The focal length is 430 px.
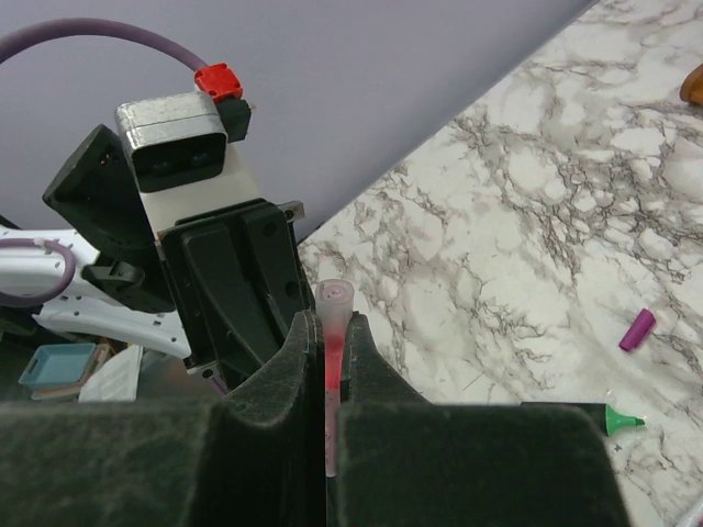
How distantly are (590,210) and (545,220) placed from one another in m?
0.049

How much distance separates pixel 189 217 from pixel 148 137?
50mm

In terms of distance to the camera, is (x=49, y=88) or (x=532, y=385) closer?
(x=532, y=385)

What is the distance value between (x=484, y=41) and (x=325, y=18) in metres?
0.273

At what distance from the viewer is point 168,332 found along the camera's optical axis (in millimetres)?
479

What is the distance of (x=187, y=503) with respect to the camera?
3.0cm

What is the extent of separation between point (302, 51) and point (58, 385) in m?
1.968

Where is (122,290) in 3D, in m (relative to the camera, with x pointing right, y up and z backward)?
(-0.175, -0.018, -0.322)

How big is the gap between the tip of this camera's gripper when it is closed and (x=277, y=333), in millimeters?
74

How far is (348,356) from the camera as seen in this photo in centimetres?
10.1

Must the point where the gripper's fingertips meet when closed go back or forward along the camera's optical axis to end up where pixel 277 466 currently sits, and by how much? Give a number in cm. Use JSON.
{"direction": "back", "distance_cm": 9.8}

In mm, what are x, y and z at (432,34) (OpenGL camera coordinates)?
(120, 361, -664)

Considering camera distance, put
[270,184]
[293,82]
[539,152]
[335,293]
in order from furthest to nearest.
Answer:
[270,184] > [293,82] > [539,152] > [335,293]

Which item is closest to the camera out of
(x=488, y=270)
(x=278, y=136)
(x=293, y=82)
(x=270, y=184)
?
(x=488, y=270)

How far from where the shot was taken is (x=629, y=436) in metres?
0.358

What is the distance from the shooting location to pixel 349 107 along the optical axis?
0.691 meters

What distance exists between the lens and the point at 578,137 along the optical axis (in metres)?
0.548

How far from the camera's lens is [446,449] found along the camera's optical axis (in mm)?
32

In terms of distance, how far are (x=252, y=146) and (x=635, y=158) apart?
0.523 meters

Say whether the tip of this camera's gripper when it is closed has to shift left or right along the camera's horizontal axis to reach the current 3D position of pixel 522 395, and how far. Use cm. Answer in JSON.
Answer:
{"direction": "right", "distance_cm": 17.1}

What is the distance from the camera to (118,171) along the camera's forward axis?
0.249 m

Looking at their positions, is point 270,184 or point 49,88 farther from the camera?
point 270,184

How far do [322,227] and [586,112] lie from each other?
0.432m

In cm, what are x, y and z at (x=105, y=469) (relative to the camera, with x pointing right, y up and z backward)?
(-1.8, -1.5, -3.1)

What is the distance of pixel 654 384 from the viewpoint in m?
0.366

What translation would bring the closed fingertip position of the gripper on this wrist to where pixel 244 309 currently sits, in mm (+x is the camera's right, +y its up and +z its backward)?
(-47, -1, -58)
